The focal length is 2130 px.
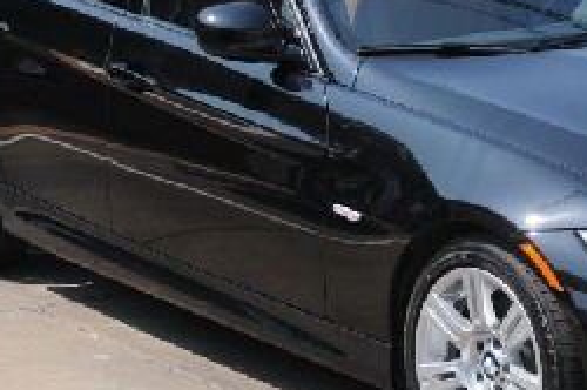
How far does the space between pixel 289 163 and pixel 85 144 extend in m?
1.24

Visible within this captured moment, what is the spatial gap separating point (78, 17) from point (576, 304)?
2.73 meters

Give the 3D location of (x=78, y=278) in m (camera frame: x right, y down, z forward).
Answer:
(-0.83, 0.32, 8.35)

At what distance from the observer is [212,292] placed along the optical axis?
6.67 m

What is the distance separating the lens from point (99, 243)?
726 centimetres

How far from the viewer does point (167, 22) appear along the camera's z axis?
6956 mm

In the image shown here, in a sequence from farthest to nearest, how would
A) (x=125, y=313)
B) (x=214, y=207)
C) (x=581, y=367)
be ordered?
(x=125, y=313) → (x=214, y=207) → (x=581, y=367)

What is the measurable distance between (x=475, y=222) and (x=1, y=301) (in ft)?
9.61

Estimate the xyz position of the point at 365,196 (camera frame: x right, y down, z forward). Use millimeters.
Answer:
(199, 3, 5936)

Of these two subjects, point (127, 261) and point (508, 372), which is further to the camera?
point (127, 261)

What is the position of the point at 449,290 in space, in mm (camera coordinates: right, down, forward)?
(414, 252, 5649)

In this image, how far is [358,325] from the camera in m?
6.02

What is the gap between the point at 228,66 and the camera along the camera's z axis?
6.55 meters

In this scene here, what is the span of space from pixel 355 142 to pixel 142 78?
116 centimetres

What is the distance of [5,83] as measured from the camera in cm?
776

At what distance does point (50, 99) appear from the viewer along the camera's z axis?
7.46 meters

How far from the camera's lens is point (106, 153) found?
7.14 meters

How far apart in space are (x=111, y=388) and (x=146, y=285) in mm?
404

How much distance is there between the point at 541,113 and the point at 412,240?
19.2 inches

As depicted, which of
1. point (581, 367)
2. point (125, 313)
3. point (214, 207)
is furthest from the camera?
point (125, 313)

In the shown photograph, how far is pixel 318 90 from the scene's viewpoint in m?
6.22

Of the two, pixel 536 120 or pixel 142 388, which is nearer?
pixel 536 120
